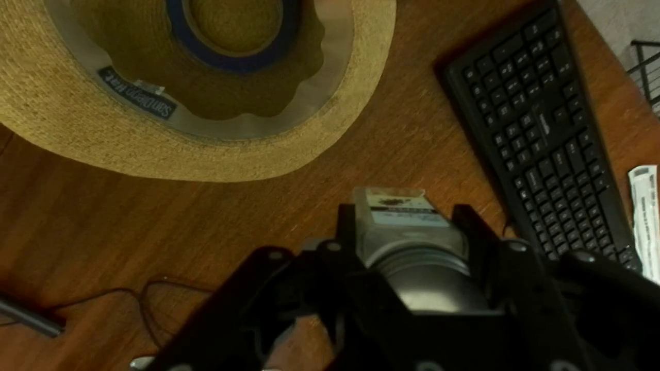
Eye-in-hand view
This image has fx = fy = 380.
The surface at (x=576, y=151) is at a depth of 44.7 cm.
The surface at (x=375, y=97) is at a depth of 39.8 cm.
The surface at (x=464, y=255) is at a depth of 14.6 cm.
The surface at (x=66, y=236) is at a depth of 40.6 cm.
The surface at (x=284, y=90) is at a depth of 32.4 cm.
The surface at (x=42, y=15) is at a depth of 23.1 cm.
